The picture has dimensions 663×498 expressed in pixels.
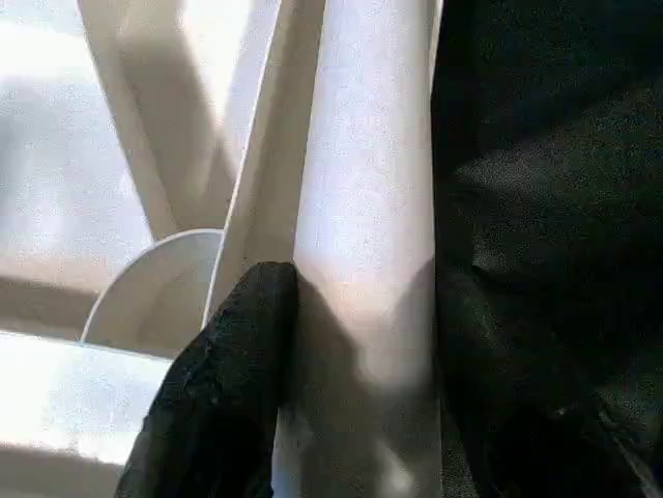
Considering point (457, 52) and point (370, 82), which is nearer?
point (370, 82)

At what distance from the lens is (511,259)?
16.2 cm

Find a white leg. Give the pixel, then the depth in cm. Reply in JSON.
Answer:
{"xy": [364, 238], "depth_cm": 9.8}

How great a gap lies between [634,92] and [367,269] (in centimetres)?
17.5

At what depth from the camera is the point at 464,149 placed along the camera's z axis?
17.3 cm

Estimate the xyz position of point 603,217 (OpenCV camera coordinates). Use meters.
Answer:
(0.112, -0.014, 0.169)

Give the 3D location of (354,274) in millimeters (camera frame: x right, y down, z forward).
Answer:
(5, 5, 95)

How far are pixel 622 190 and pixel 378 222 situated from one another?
0.134 meters

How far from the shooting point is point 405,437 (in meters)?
0.086

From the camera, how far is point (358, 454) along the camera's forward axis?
0.085m

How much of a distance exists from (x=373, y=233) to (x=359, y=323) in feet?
0.071

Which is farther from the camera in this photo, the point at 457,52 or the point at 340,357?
the point at 457,52

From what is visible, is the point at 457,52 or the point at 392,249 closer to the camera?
the point at 392,249

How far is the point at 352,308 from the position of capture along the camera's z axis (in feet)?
0.303

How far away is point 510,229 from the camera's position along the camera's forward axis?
165 mm

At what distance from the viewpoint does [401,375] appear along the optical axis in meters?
0.090

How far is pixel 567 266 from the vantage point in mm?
163
